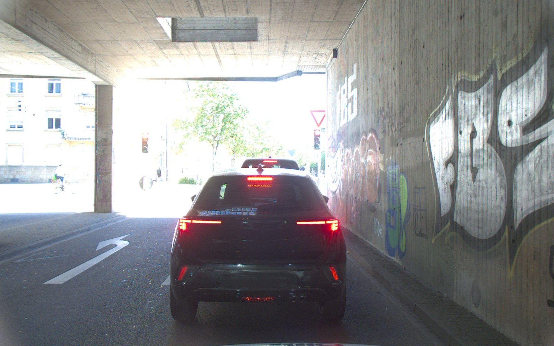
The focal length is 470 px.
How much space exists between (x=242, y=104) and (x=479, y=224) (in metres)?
53.3

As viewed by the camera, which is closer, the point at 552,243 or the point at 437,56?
the point at 552,243

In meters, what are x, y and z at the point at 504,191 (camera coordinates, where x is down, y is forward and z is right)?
(0.19, 4.30, 2.06)

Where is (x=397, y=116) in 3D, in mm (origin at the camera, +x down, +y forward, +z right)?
(-852, 7671, 1902)

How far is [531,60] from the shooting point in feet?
12.7

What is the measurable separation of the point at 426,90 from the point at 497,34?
1.89 meters

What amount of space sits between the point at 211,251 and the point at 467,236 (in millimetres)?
2794

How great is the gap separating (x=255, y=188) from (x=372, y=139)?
514 centimetres

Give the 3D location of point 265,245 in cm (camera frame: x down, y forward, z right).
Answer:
(66, 428, -15)

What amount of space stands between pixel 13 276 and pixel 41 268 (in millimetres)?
639

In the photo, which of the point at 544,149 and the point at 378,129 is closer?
the point at 544,149

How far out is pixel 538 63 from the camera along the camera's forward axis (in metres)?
3.78

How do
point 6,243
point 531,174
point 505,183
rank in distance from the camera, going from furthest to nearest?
point 6,243, point 505,183, point 531,174

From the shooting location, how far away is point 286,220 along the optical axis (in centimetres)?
433

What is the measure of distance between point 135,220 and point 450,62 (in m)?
11.1

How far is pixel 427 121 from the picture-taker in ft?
20.7

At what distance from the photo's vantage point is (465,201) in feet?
16.7

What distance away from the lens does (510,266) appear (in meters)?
4.19

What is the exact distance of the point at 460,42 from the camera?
17.3 feet

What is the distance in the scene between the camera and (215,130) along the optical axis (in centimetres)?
5336

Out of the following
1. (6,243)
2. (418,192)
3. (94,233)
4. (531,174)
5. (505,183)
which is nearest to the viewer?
(531,174)

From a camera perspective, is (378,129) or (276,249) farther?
(378,129)

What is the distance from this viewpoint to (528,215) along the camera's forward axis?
3956mm
